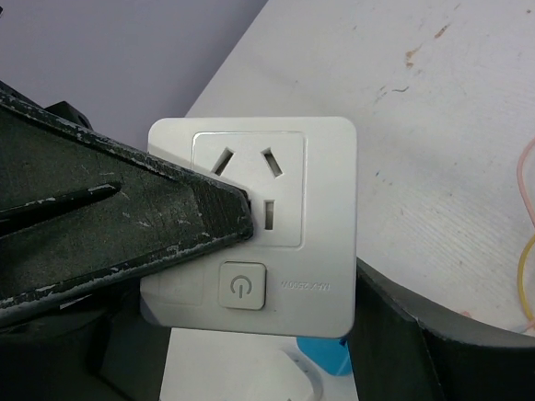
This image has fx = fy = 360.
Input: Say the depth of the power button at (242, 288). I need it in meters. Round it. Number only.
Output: 0.09
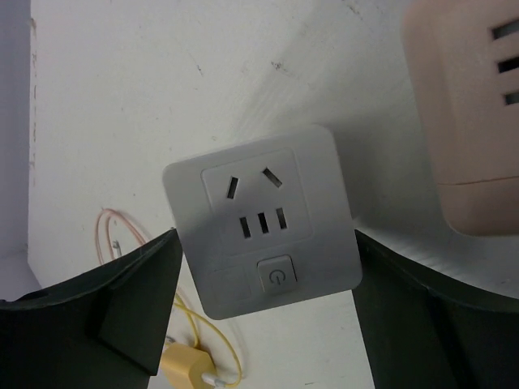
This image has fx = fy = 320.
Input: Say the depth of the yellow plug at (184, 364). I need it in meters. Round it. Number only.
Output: 0.28
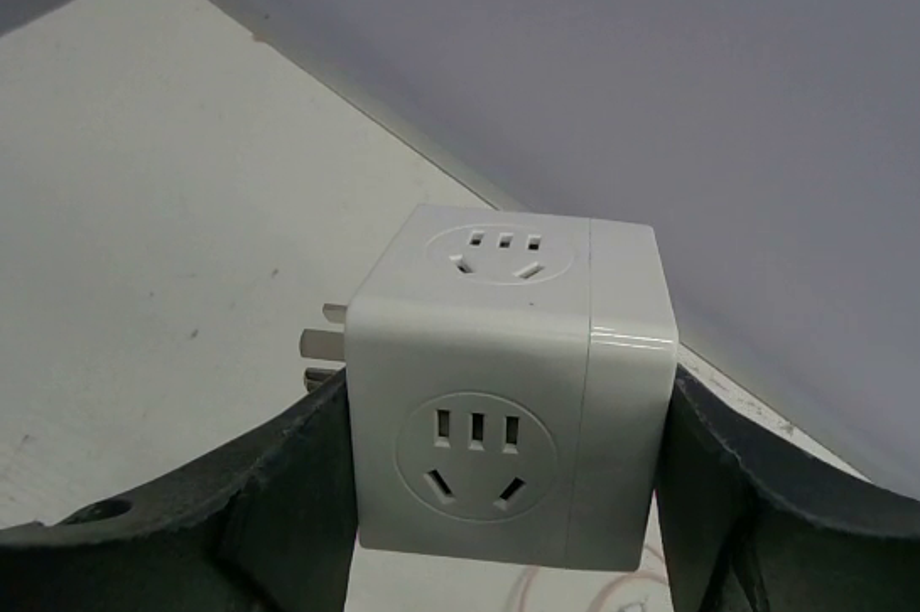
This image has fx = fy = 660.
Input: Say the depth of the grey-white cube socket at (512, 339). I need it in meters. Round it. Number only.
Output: 0.11
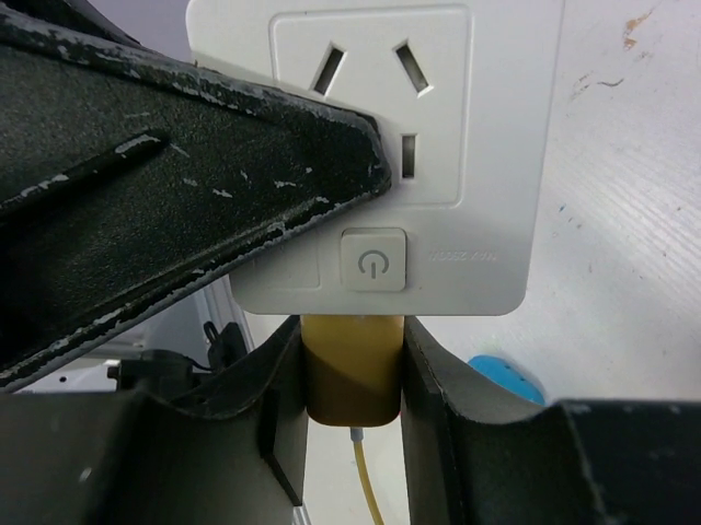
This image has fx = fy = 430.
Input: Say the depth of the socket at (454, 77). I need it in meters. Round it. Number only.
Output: 0.07
